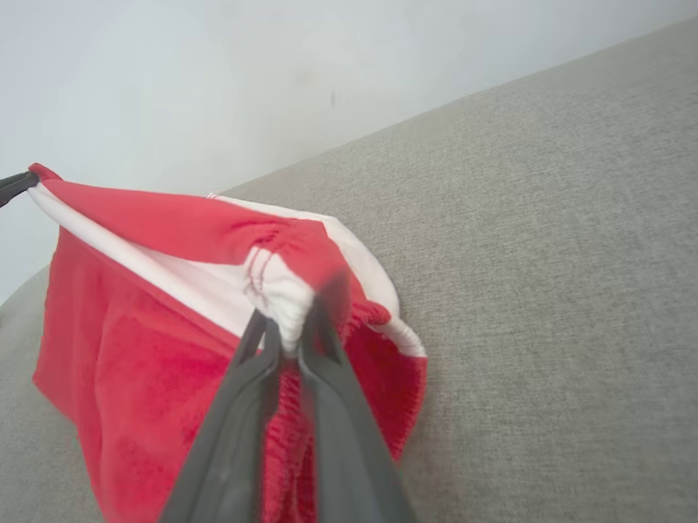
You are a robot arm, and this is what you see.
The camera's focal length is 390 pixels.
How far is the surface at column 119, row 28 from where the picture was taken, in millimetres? 486 millimetres
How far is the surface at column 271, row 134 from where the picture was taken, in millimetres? 554 millimetres
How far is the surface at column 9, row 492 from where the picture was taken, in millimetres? 200 millimetres
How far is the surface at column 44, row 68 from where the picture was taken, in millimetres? 529 millimetres
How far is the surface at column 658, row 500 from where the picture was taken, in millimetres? 104 millimetres
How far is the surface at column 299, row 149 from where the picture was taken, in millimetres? 563 millimetres
